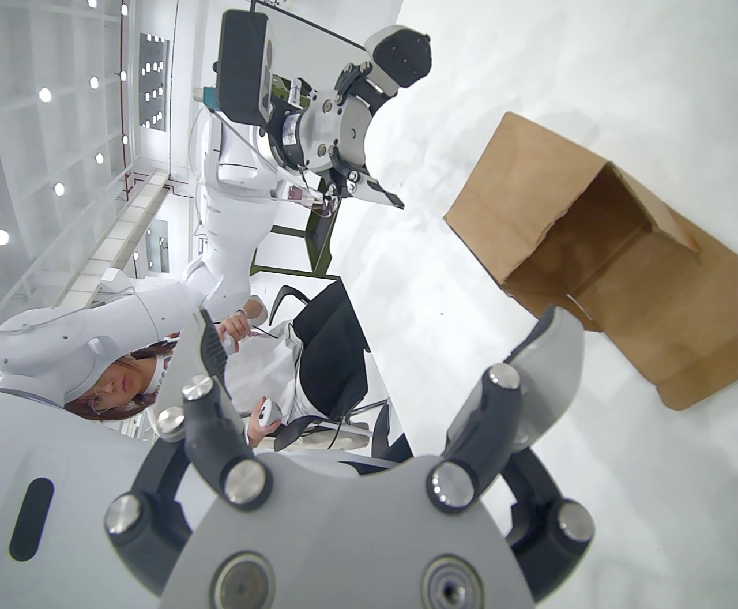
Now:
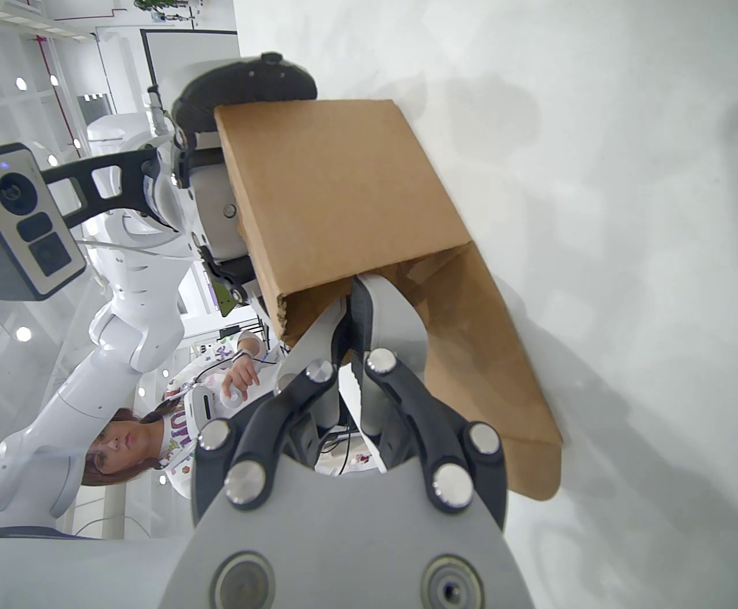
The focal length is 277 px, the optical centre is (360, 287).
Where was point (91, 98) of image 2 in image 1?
[153, 39]
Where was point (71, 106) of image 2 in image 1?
[131, 40]
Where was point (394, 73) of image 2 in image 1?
[579, 129]
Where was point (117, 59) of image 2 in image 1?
[191, 13]
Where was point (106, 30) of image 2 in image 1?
out of view
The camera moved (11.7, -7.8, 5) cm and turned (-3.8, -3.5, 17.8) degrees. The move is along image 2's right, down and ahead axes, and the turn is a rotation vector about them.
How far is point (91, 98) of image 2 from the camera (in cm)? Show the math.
Match in image 1: (153, 39)
Lens distortion: too large to triangulate
Depth ≈ 448.3 cm
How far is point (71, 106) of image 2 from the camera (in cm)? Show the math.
Match in image 1: (131, 40)
Lens distortion: too large to triangulate
Depth ≈ 441.2 cm
